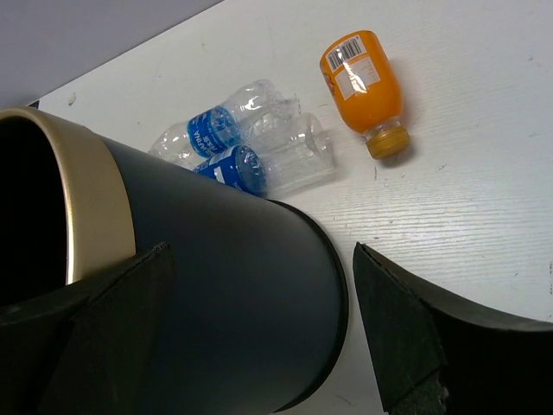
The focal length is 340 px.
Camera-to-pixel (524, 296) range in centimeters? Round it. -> 27 cm
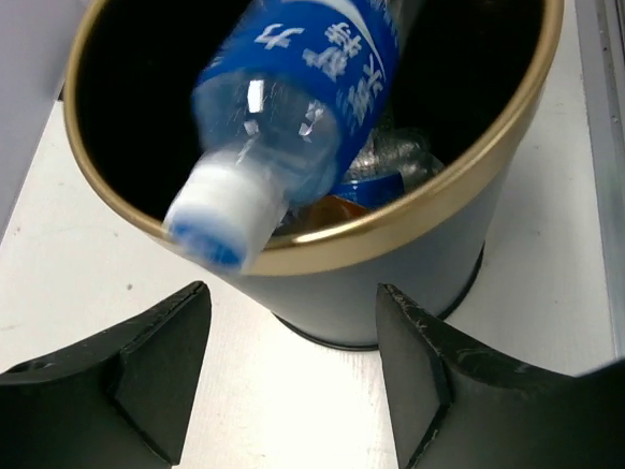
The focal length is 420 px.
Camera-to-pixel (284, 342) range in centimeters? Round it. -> 41 cm
